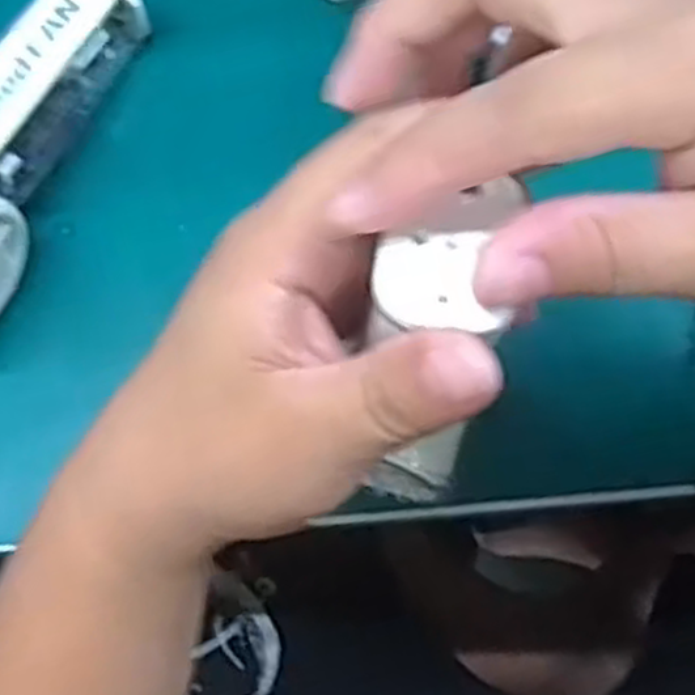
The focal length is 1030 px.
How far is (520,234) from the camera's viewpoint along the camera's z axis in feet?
0.680

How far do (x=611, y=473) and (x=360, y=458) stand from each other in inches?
6.52

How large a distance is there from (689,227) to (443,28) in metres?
0.065

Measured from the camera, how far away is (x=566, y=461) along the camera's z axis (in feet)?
1.212

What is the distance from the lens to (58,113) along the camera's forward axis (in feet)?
1.256

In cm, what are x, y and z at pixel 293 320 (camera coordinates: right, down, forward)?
(-1.2, -0.7, 23.6)

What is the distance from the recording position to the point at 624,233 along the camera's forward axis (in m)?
0.205

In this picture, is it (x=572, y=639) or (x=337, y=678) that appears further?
(x=572, y=639)

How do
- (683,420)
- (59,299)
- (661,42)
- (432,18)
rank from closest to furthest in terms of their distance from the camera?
(661,42)
(432,18)
(683,420)
(59,299)

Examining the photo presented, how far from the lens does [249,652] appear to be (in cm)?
50.0

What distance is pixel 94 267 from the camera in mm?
436

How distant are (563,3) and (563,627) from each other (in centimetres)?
56.5

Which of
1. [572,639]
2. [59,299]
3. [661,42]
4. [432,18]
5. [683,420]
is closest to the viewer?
[661,42]

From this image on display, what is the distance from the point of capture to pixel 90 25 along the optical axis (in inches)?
14.95

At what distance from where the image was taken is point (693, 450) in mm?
357

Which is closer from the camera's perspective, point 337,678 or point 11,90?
point 11,90

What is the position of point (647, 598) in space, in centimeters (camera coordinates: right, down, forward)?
(18.5, 15.2, 66.6)

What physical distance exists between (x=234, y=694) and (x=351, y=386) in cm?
31.3

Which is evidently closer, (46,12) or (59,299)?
(46,12)

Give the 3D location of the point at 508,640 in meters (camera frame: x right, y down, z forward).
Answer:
(0.106, 0.189, 0.712)

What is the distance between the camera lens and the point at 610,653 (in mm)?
672

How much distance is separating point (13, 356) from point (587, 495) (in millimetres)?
229
